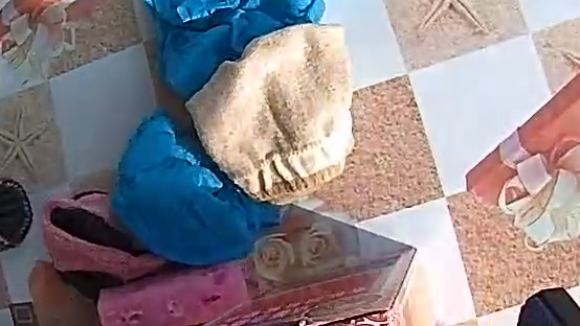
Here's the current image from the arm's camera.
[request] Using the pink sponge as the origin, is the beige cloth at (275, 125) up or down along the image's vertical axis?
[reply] Up
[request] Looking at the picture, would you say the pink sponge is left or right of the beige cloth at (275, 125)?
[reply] Left
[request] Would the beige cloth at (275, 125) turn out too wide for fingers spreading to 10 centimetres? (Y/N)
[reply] N
